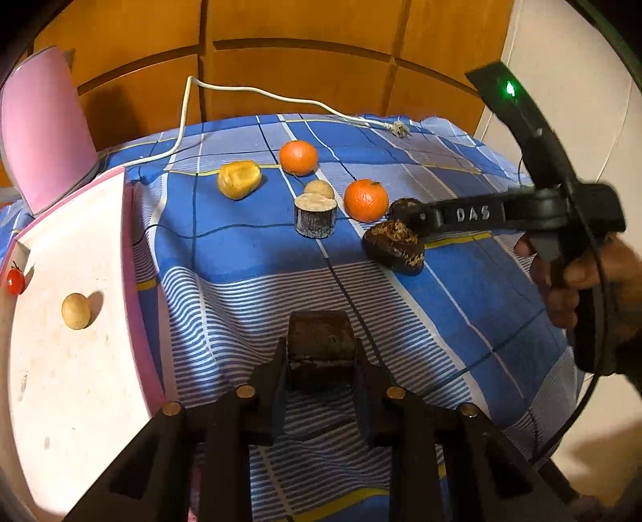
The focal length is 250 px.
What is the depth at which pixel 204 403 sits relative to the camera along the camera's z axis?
0.330 feet

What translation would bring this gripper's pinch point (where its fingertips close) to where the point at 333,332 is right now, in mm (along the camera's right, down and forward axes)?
(7, -11, -20)

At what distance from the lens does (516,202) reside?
85mm

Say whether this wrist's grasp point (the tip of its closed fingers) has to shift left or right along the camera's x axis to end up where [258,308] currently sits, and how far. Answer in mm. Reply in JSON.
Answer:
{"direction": "left", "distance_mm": 36}

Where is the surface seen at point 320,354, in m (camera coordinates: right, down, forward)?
(0.001, 0.032, 0.104)

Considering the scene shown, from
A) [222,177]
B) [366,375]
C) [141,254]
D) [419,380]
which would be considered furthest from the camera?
[222,177]

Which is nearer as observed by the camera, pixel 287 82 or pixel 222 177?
pixel 222 177

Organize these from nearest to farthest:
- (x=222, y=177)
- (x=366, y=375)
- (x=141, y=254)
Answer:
(x=366, y=375), (x=141, y=254), (x=222, y=177)

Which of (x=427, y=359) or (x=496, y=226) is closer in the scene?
(x=496, y=226)

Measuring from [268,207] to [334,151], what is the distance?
0.517 feet

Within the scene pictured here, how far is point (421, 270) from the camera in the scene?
0.556 ft

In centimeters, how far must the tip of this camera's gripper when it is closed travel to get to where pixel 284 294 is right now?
3.9

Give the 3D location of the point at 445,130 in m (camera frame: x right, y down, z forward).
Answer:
(0.326, -0.388, 0.492)

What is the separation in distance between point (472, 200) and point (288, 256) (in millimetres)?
123

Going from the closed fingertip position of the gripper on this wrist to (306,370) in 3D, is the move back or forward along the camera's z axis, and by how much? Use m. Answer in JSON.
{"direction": "back", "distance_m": 0.028}

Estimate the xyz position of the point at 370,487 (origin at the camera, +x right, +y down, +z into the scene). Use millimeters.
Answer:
(24, 97, 83)

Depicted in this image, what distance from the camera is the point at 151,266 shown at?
143mm

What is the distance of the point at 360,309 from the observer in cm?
15.0

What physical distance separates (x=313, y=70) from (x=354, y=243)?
40.3cm

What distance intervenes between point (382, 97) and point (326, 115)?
16.5cm

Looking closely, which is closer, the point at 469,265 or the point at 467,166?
the point at 469,265

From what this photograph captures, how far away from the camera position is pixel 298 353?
10.4 cm

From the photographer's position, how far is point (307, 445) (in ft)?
0.313

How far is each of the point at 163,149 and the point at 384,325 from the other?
1.188ft

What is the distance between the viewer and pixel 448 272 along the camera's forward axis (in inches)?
7.26

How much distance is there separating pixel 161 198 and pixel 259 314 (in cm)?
16.4

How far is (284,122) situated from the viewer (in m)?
0.347
